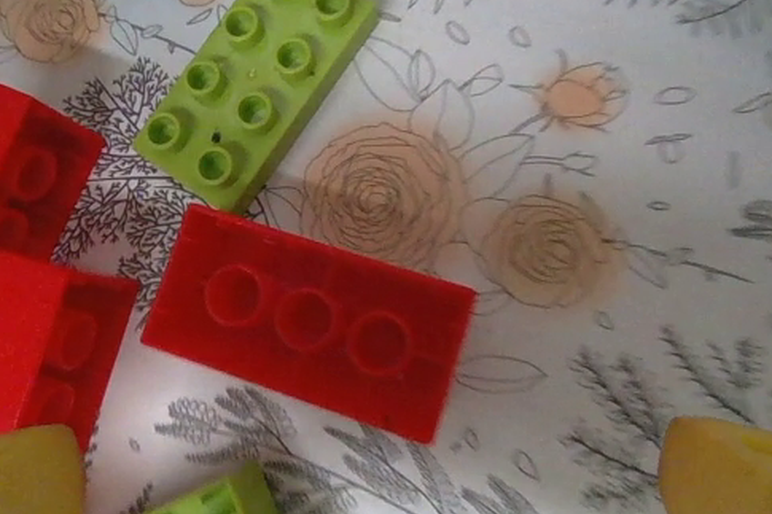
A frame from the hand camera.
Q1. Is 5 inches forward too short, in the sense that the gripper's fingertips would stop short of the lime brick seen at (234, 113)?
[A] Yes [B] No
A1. [B] No

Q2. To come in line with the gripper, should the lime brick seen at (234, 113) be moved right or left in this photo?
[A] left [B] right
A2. [B] right

